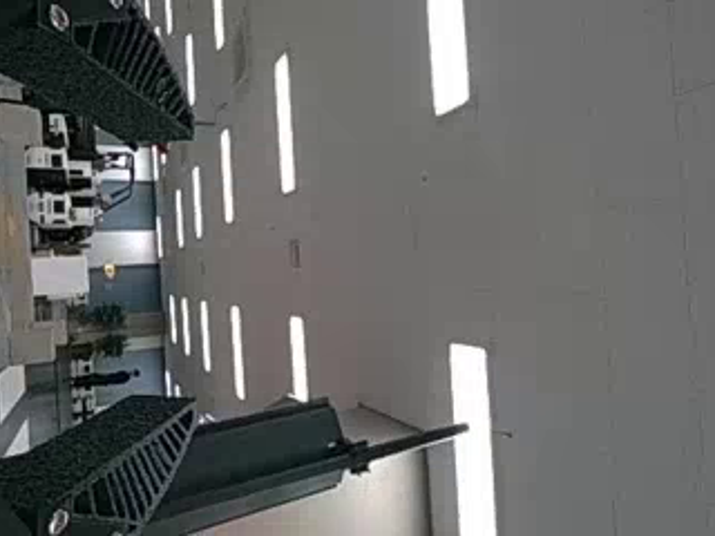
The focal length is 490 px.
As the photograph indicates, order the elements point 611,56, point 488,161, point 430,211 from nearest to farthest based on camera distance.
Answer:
point 611,56 → point 488,161 → point 430,211

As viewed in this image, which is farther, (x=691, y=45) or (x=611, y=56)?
(x=611, y=56)

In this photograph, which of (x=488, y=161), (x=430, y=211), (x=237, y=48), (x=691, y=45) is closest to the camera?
(x=691, y=45)

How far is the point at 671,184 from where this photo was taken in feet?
4.756

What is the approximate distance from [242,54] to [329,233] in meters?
3.216

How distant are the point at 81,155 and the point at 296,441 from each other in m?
9.403

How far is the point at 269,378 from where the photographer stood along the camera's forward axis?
5.439 meters

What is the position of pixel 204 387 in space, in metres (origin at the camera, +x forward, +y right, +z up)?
(9.079, -2.827, -2.216)

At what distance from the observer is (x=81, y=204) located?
913.1 centimetres

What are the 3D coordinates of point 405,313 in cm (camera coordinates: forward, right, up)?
(289.5, 28.8, -27.3)

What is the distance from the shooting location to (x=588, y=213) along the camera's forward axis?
1.726m

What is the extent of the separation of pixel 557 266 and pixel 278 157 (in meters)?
3.555

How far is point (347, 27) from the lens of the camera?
338.5 cm

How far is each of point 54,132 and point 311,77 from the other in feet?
20.121

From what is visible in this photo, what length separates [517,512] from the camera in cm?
213.7

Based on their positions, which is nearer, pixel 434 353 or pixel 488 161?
pixel 488 161

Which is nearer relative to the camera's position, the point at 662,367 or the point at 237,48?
the point at 662,367

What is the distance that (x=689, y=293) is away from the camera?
1.425 meters

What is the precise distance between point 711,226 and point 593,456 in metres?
0.932

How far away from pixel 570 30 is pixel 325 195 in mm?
2400

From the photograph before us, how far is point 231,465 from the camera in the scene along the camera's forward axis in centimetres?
163.9

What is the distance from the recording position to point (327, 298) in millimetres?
3949

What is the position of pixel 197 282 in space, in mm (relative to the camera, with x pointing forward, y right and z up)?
(9278, -3013, -274)
